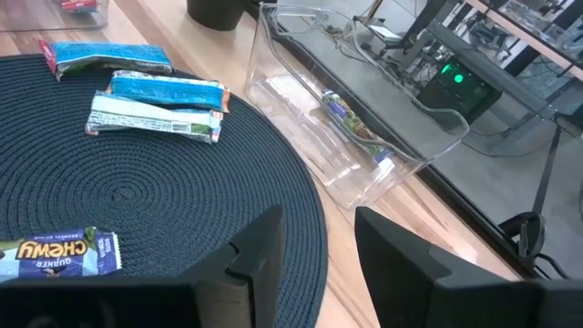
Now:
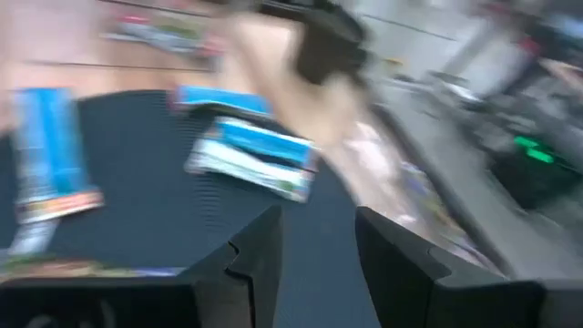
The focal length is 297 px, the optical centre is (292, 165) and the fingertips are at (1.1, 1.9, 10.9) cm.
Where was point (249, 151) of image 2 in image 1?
[152, 102]
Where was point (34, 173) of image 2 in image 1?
out of view
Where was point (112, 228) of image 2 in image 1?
out of view
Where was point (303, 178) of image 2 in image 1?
[216, 119]
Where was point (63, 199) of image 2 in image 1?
out of view
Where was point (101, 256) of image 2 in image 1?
out of view
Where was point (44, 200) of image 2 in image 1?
out of view
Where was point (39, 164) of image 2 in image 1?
out of view
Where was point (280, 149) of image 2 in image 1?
[187, 95]
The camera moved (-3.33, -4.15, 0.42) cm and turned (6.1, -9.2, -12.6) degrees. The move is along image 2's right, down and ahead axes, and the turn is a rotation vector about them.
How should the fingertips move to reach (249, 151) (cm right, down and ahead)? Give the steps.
In image 1: (152, 102)
Lens distortion: small
Corrected for the turn = (152, 102) rotated by (-6.1, 9.2, 12.6) degrees = (221, 115)
Disparity in y = 115 - 151 = -36 px
Pixels from centre = 115 - 165 = -50 px
Depth = (focal length * move down - pixels from centre * move ahead) / disparity = (297 * (-4.15) - (-50) * 0.42) / (-36) = (-1232.55 - (-21)) / (-36) = -1211.55 / (-36) = 33.7 cm
Right of the camera = (x - centre x) * depth / focal length = (249 - 292) * 33.7 / 297 = -4.9 cm
Down from the camera = (y - centre y) * depth / focal length = (151 - 165) * 33.7 / 297 = -1.6 cm
Offset = (right, down, depth) - fingertips = (-4.9, -1.6, 33.7) - (1.1, 1.9, 10.9) = (-6.0, -3.5, 22.8) cm
Between the fingers? no
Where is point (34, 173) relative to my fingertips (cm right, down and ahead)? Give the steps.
In image 1: out of view, so can't triangulate
Depth by eye ≈ 22.5 cm
Right of the camera ≈ -19.8 cm
Down from the camera ≈ 0.6 cm
Offset = (right, down, depth) - fingertips = (-19.8, 0.6, 22.5) - (1.1, 1.9, 10.9) = (-20.9, -1.3, 11.6) cm
Between the fingers? no
